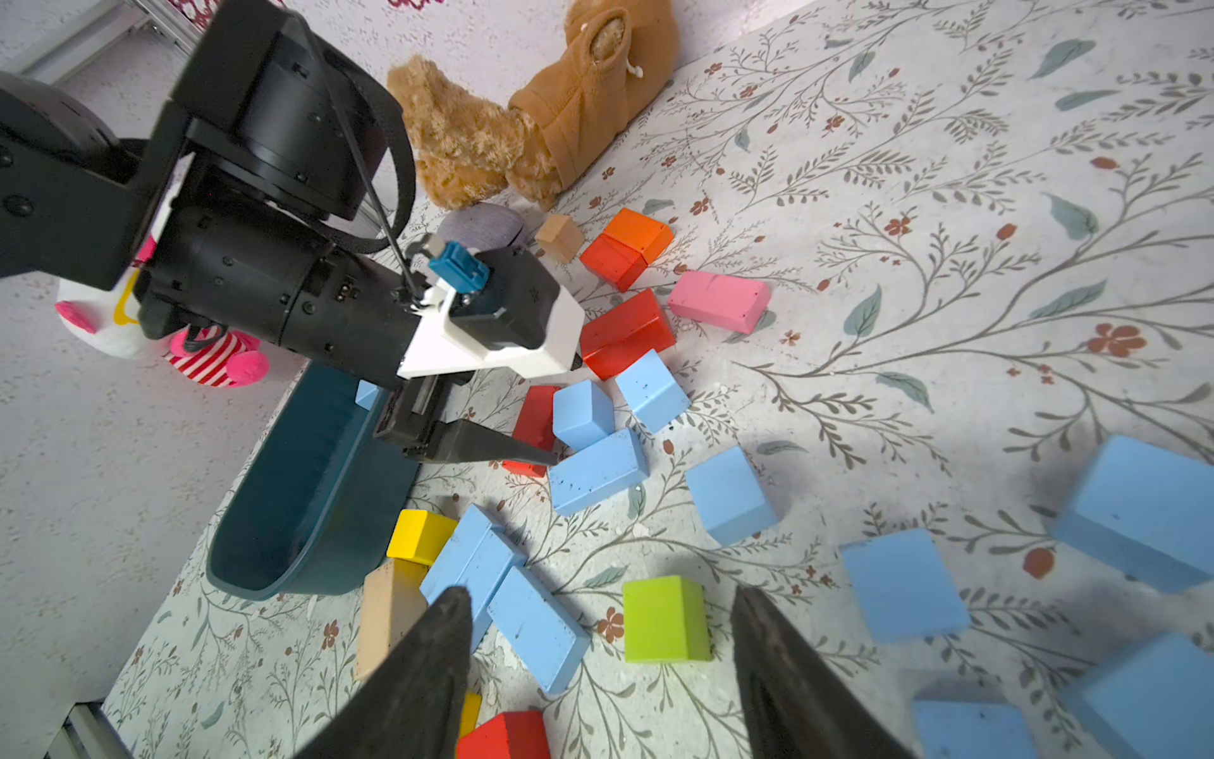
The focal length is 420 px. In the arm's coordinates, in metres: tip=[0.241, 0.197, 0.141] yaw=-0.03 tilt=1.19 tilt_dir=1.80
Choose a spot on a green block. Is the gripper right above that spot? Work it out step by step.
Green block: at (664, 618)
Where the gripper would land: (764, 665)
Error right in the image ≈ -0.030 m
Error up in the image ≈ 0.015 m
Image right, in the arm's axes = (cos(yaw), sin(yaw)) = (cos(-0.03), sin(-0.03)) = (1.000, -0.030)
Image up, in the arm's axes = (-sin(yaw), cos(yaw)) = (0.030, 1.000)
Move = error right × image right + error up × image up = -0.030 × (1.000, -0.030) + 0.015 × (0.030, 1.000) = (-0.030, 0.016) m
New position = tip + move = (0.241, 0.197) + (-0.030, 0.016) = (0.211, 0.213) m
Distance to move = √((-0.030)² + 0.016²) = 0.034 m
Lined up (within 0.02 m)? 0.034 ≥ 0.02, so no
